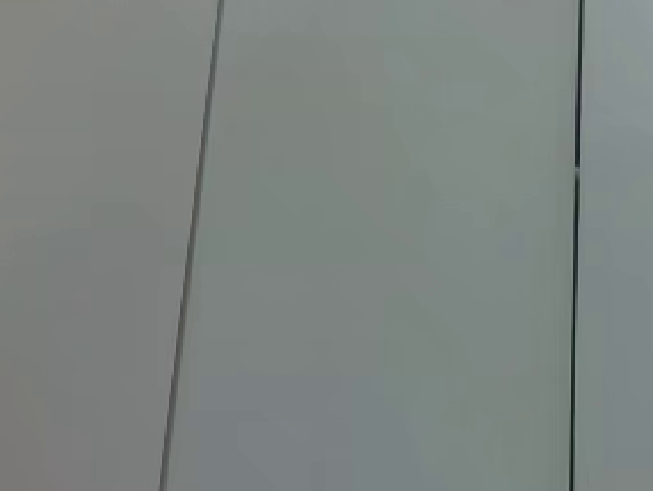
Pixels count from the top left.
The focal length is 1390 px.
Query: Give the depth of the spot at pixel (3, 279) relative to the camera.
Result: 0.556m
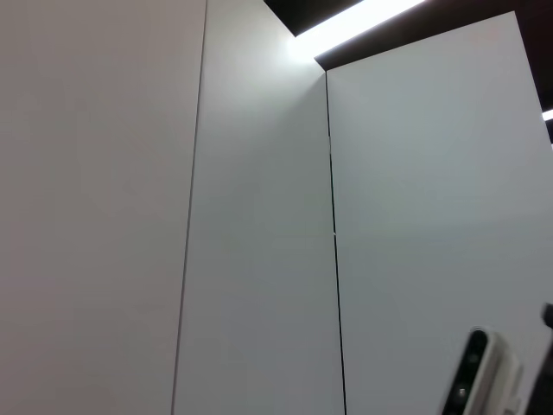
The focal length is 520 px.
Query: Give the depth of the spot at pixel (333, 185) relative to the camera.
Result: 1.135m
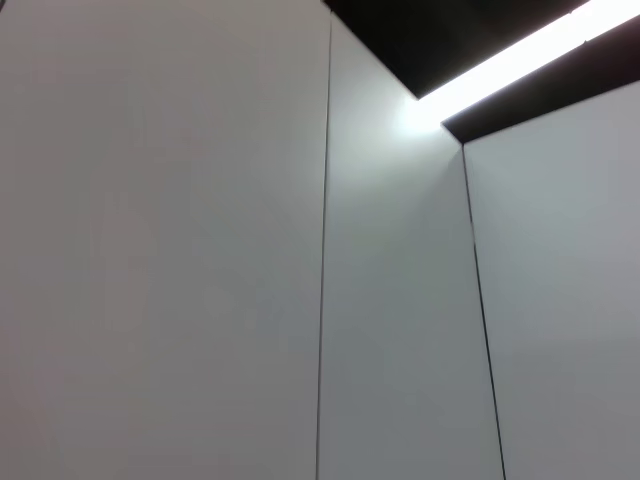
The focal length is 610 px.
Query: Give the depth of the spot at pixel (487, 293) relative to the camera.
Result: 1.075m
